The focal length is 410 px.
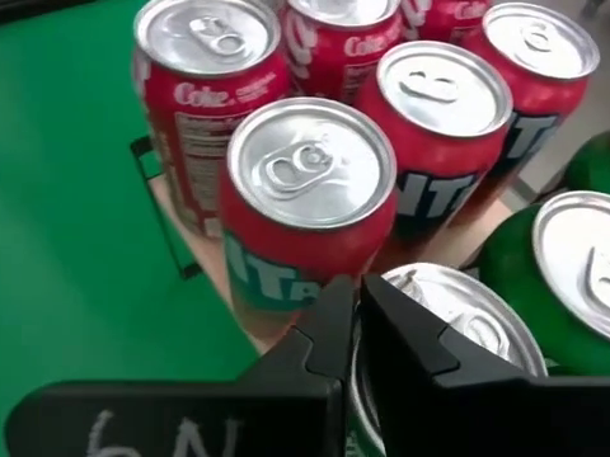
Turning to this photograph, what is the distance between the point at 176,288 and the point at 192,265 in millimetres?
26

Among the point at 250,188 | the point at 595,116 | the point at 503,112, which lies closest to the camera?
the point at 250,188

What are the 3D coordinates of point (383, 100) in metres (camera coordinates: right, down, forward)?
(0.029, -0.047, 0.151)

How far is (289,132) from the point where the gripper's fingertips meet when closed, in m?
0.062

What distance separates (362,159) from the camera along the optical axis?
0.135 meters

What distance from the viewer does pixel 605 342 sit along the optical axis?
0.370 ft

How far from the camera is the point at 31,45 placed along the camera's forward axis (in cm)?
52.6

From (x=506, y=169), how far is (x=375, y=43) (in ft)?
0.315

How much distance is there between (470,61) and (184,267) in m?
0.312

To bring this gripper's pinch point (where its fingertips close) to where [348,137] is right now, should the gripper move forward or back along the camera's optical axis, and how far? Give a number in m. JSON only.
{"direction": "forward", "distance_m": 0.029}

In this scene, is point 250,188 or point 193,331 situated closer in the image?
point 250,188

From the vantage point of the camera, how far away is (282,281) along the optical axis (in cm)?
14.1

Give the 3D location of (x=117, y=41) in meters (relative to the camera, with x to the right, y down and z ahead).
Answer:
(-0.244, -0.244, 0.544)

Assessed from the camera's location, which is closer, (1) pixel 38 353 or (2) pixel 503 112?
(2) pixel 503 112

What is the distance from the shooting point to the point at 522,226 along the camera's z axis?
135 millimetres

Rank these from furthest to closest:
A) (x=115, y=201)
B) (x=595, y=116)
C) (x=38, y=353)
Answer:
(x=595, y=116)
(x=115, y=201)
(x=38, y=353)

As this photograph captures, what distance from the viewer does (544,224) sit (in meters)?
0.129

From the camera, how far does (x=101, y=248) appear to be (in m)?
0.400

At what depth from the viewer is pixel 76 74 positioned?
0.509m

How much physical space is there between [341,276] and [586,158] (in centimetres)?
13.0

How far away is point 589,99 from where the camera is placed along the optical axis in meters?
1.840

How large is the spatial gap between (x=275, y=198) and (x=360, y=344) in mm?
50

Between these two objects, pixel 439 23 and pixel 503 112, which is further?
pixel 439 23

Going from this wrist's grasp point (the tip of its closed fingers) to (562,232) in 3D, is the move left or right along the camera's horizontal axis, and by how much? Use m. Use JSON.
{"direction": "right", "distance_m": 0.066}

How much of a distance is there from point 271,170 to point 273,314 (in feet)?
0.224

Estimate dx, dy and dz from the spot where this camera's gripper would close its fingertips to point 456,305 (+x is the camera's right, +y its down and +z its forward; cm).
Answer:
(2.6, 0.3, 0.2)

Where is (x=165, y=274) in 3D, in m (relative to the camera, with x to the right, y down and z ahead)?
(-0.130, 0.043, 0.393)
